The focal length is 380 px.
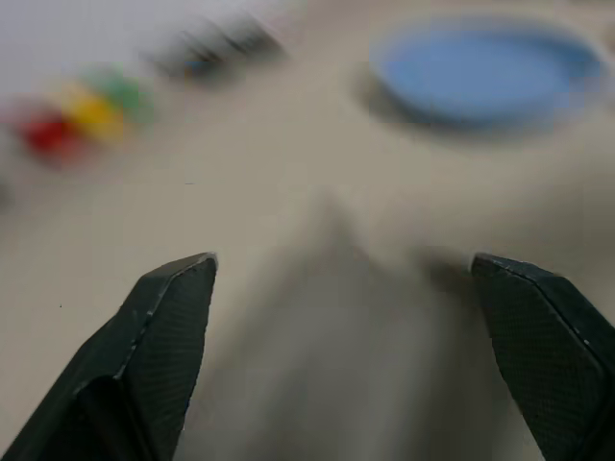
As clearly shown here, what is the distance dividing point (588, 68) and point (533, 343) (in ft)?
0.99

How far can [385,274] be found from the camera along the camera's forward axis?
0.18 meters

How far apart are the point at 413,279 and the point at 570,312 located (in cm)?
11.3

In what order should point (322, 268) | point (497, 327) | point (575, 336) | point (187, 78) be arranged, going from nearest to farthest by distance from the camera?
1. point (575, 336)
2. point (497, 327)
3. point (322, 268)
4. point (187, 78)

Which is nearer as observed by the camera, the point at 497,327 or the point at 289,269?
the point at 497,327

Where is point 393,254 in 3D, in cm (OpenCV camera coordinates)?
(4.3, 1.2, 19.2)

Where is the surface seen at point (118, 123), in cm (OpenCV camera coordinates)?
(-16.5, -9.5, 32.8)

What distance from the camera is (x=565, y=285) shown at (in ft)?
0.24

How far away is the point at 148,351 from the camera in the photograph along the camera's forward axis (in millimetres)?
63

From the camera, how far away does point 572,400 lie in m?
0.06

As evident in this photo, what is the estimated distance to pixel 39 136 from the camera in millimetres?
331

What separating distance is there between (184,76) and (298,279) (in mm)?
282

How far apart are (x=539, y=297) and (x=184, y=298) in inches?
2.77

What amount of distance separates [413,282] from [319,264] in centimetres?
4.7

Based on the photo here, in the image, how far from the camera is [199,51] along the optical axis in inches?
15.88

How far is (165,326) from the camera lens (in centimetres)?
6.9

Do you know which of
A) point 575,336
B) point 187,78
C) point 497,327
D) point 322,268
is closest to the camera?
point 575,336

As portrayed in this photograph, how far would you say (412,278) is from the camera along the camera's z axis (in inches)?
7.10

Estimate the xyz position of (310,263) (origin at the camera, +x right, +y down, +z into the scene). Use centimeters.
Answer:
(0.2, 1.6, 19.4)

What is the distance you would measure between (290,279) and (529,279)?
12.4 cm

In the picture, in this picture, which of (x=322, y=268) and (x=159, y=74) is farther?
(x=159, y=74)

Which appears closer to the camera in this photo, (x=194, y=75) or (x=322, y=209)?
(x=322, y=209)

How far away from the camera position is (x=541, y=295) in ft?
0.23
